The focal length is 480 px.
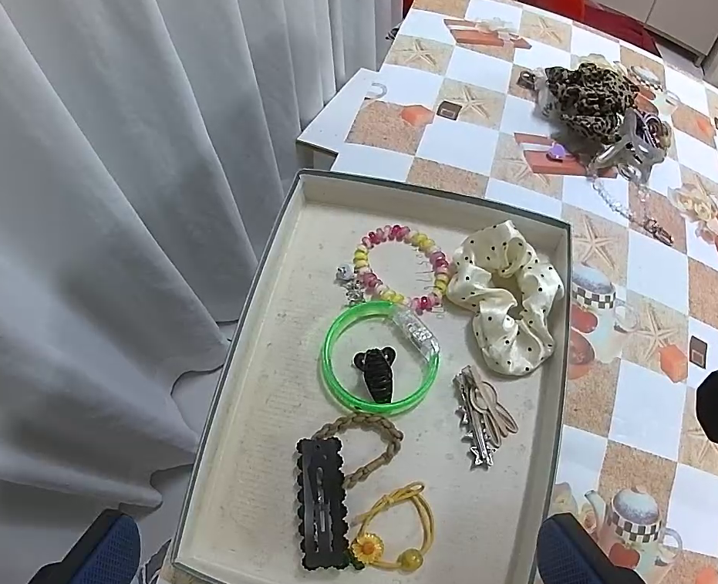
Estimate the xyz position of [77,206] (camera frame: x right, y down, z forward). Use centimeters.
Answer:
(-28.9, -10.1, 43.3)

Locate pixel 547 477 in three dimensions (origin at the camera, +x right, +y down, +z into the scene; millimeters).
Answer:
(117, 108, 259)

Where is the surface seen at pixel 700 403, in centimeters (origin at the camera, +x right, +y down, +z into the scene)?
(9.2, 2.5, 10.1)

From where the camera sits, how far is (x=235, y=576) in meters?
0.252

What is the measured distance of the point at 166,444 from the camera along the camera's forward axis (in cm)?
67.9

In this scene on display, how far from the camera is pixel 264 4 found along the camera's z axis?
24.71 inches

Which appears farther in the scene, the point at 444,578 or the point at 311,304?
the point at 311,304

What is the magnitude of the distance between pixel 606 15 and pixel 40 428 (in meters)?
1.485

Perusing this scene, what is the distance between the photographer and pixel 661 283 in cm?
35.4

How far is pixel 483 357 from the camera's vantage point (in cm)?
31.2

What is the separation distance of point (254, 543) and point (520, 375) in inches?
8.33

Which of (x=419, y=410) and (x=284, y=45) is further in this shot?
(x=284, y=45)

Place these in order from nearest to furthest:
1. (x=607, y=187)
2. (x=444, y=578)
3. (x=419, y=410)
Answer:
(x=444, y=578), (x=419, y=410), (x=607, y=187)

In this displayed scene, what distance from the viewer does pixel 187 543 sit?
0.251 meters

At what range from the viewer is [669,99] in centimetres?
47.3

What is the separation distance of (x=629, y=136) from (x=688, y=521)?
0.338m

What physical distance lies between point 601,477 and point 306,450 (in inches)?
8.10

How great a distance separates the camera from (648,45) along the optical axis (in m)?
0.946

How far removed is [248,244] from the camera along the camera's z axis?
791 mm

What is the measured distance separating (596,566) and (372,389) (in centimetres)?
22.4

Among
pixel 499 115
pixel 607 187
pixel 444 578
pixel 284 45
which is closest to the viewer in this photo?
pixel 444 578

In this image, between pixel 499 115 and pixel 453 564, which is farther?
pixel 499 115

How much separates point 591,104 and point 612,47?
8.56 inches
